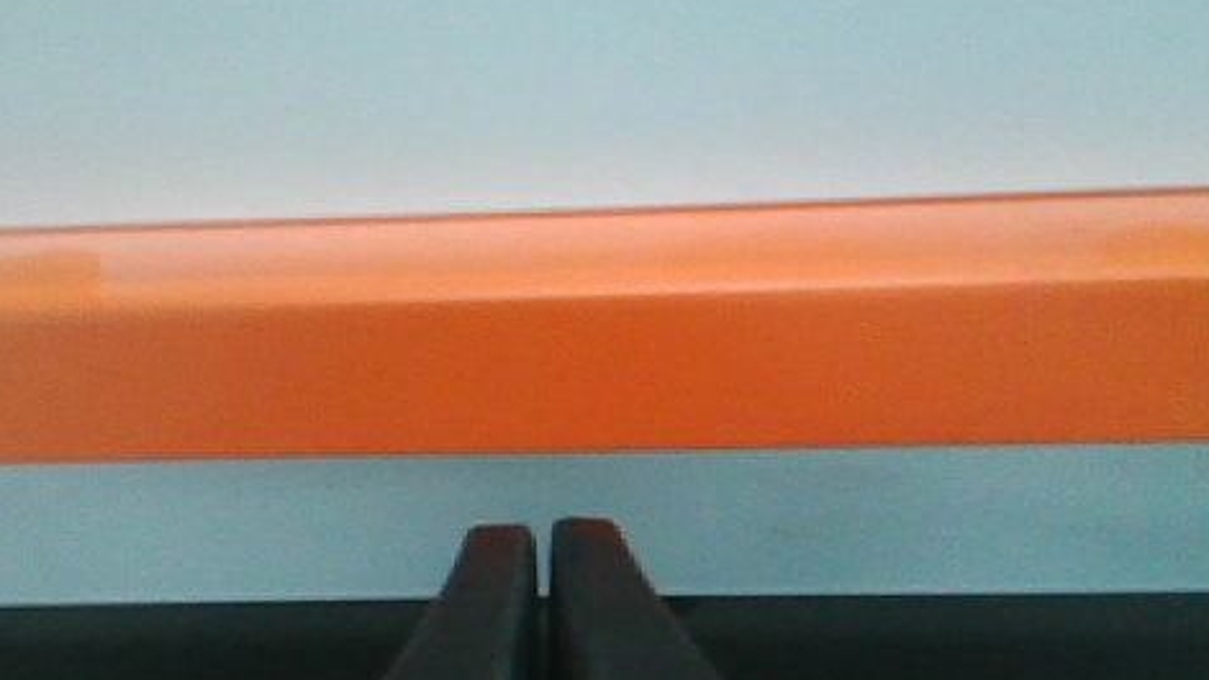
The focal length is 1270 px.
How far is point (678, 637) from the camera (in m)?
0.095
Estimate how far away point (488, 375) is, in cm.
15.2
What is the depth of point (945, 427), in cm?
15.2
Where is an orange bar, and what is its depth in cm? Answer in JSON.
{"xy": [1174, 314], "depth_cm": 14.4}
